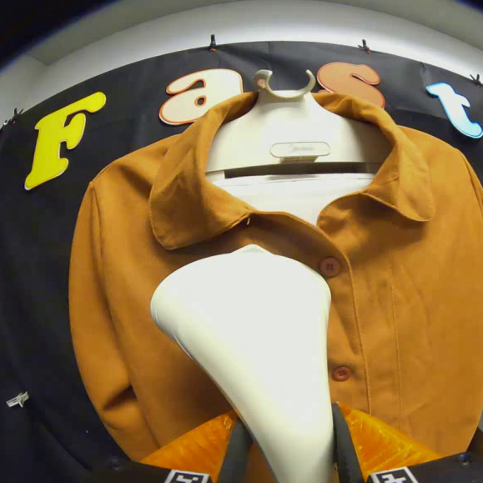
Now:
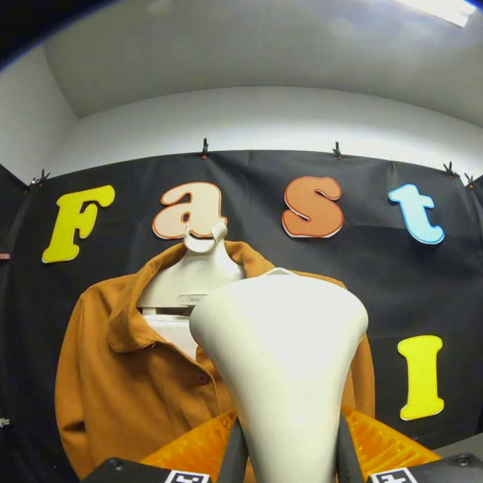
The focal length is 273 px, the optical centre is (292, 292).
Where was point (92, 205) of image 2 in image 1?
[78, 115]
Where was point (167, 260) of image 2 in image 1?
[234, 108]
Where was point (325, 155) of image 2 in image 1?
[354, 49]
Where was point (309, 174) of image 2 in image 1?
[342, 61]
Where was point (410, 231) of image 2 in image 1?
[451, 122]
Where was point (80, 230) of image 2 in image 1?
[67, 142]
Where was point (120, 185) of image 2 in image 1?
[111, 89]
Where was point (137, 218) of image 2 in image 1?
[138, 112]
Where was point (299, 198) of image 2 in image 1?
[334, 79]
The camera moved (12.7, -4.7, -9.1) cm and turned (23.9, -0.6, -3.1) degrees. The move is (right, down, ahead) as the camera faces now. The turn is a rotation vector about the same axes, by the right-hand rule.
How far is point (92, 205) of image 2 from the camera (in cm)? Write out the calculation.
Match in image 1: (78, 115)
Lens distortion: too large to triangulate
Depth by eye ≈ 74.9 cm
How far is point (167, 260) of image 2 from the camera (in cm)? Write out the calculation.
Match in image 1: (234, 108)
Lens distortion: too large to triangulate
Depth by eye ≈ 33.3 cm
